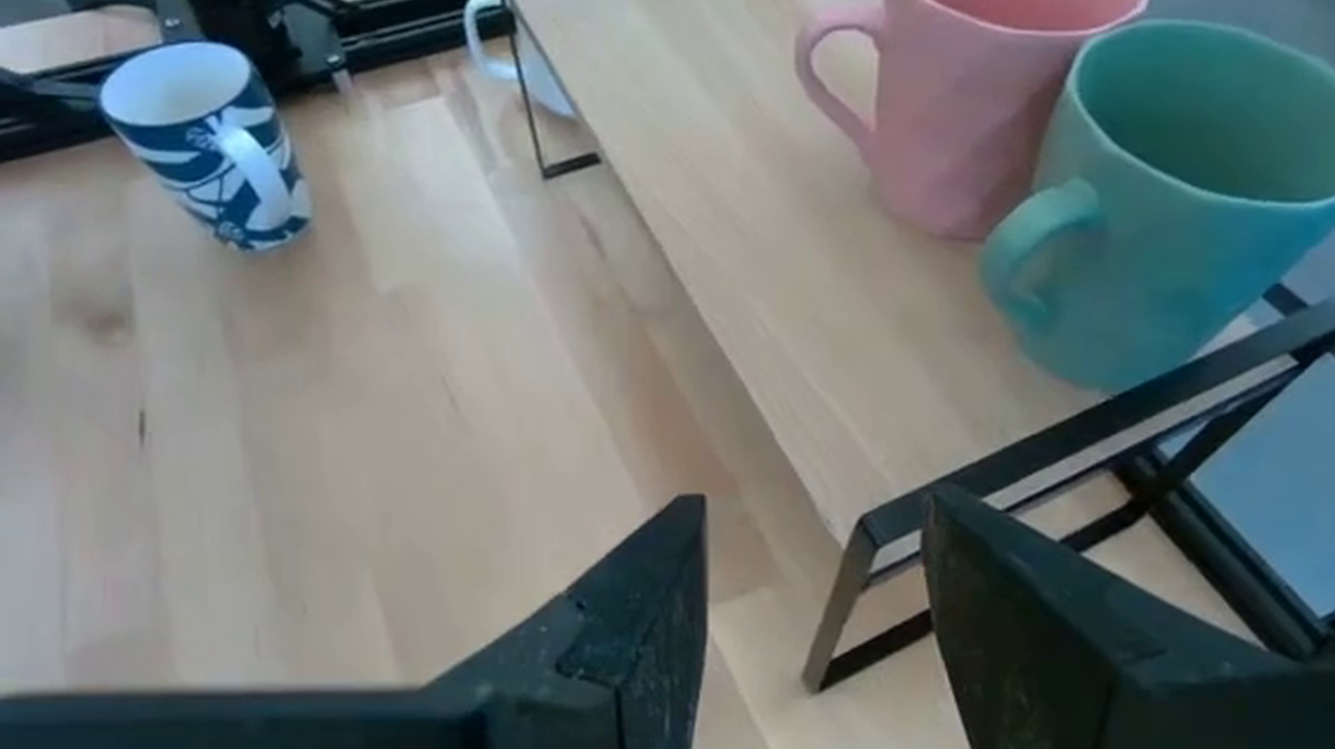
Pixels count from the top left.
> To swap the places of the pink mug at (977, 38) and the green mug at (1213, 159), which way in the image must the pink mug at (977, 38) move, left or right?
right
> In photo terms, if a rope tied to the pink mug at (977, 38) is pulled rightwards, does the pink mug at (977, 38) move toward the centre or away from the centre?
away from the centre
> On a slide of this picture viewed from its printed side, which way from the blue-patterned white mug at (187, 107) is the green mug at (1213, 159), right or left?
right
> Advising a photographer using on-camera flash on two matching objects: which risks being overexposed, the blue-patterned white mug at (187, 107) or the pink mug at (977, 38)?
the pink mug
> Does the blue-patterned white mug at (187, 107) miss out on being the less distant of it and the pink mug at (977, 38) from the lens?
yes
